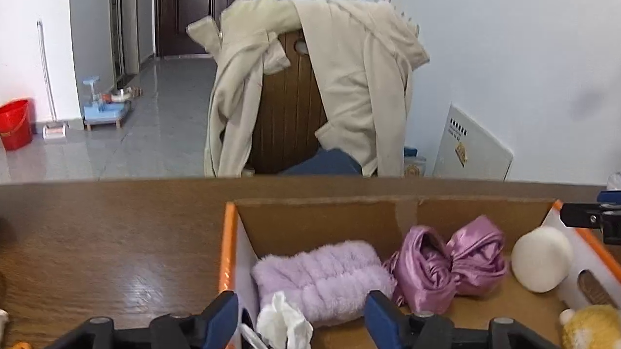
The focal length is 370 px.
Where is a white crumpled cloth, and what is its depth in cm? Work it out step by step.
Position in the image: (282, 340)
Edge pixels: (247, 340), (312, 336)
Span in the image = sqrt((312 - 247)**2 + (340 - 336)**2) = 65 px
Actual span ~ 3.5 cm
Distance from the camera = focal length * actual span / span in the image = 370 * 3.5 / 65 = 19.9 cm
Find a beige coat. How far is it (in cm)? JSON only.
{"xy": [319, 78], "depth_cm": 82.8}
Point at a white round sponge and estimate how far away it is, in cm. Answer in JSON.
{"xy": [542, 258], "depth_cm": 26.6}
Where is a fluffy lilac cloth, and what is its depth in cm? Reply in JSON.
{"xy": [321, 281], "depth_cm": 24.3}
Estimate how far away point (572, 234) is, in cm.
27.8
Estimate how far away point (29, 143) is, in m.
1.99
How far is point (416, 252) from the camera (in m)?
0.24
